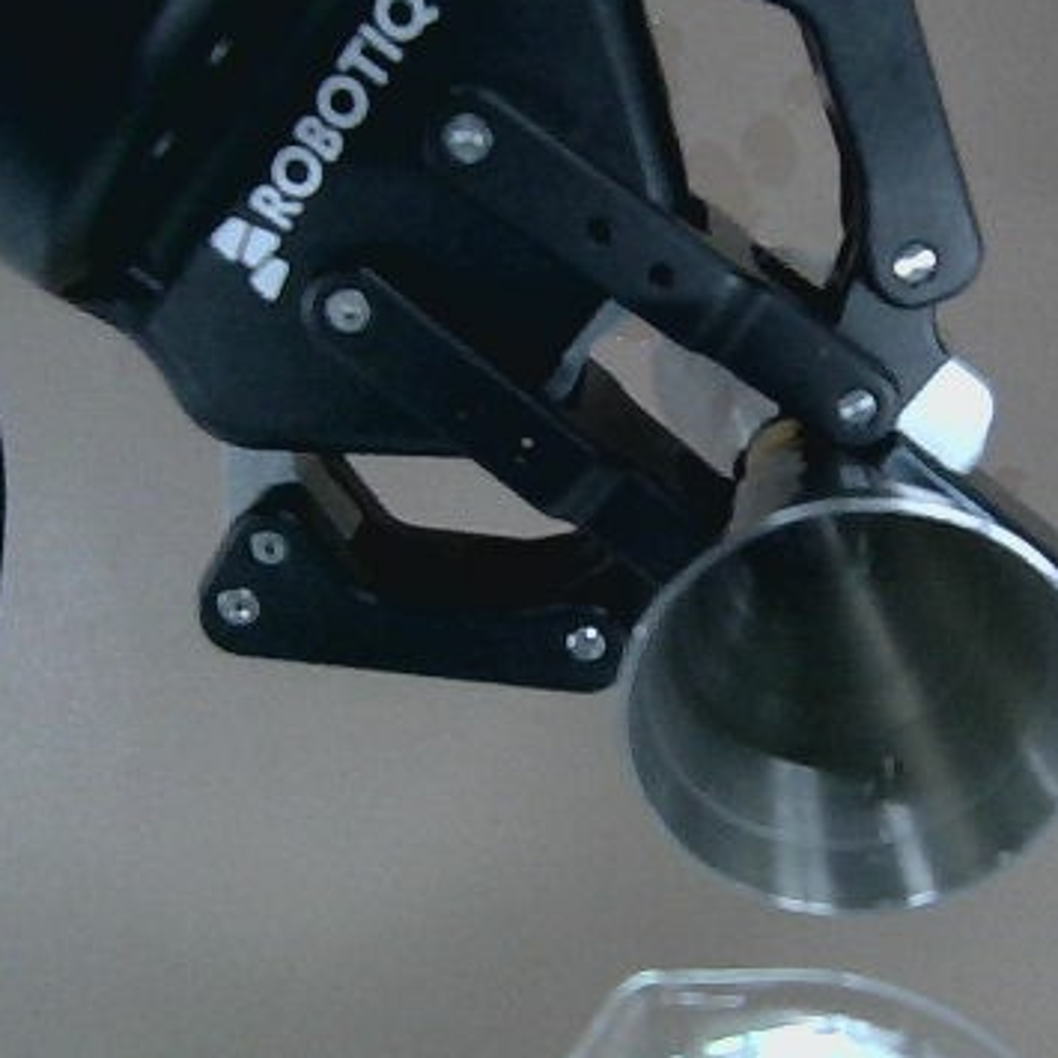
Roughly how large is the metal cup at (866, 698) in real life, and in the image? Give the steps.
Physical size ≈ 5.1 cm
Endpoints: (680, 577), (1052, 819)
Size in pixels = √((1052 - 680)² + (819 - 577)²) = 444 px
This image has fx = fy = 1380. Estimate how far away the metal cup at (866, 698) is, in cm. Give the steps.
Distance = focal length · physical size / size in pixels = 1380 · 5.1 / 444 = 15.9 cm
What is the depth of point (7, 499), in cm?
46.4
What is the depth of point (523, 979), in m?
0.454
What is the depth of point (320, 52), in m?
0.165
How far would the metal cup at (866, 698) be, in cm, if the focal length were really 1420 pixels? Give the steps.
Distance = focal length · physical size / size in pixels = 1420 · 5.1 / 444 = 16.3 cm
